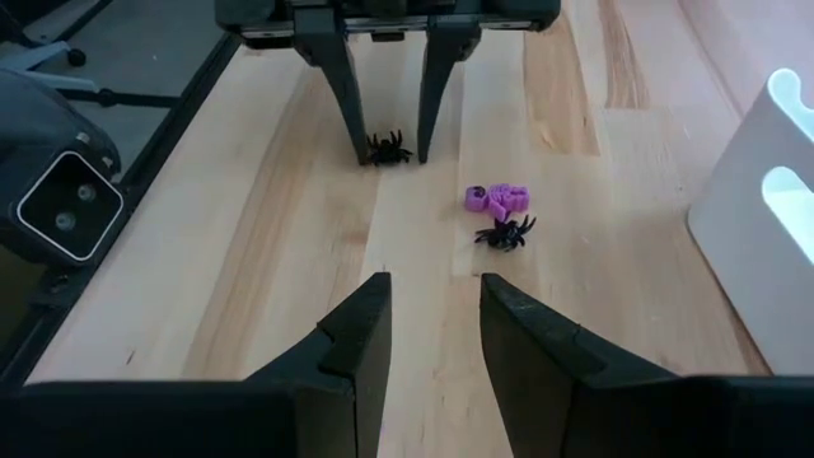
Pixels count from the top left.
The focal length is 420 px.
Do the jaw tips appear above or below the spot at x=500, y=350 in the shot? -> above
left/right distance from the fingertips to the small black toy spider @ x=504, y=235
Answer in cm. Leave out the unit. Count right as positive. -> 4.1
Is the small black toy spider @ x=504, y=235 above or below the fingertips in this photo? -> above
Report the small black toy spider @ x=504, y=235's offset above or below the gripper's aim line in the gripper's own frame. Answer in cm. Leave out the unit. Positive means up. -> -2.5
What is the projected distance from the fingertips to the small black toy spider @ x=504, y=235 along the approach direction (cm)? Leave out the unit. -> 10.7
